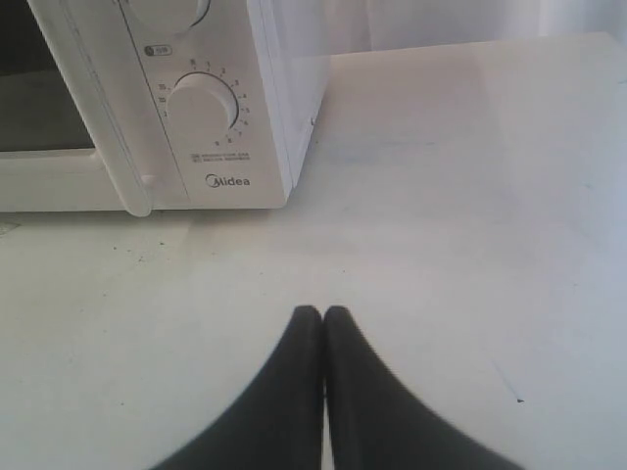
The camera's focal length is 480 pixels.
depth reading for the spot at [288, 378] - 0.082 m
the spot at [536, 102] distance from viewpoint - 0.514 m
farther from viewpoint the spot at [590, 93] vs the spot at [150, 296] - the spot at [590, 93]
the spot at [290, 133] distance from viewpoint - 0.401 m
depth to the spot at [587, 192] - 0.383 m
the spot at [43, 271] depth estimate - 0.389 m
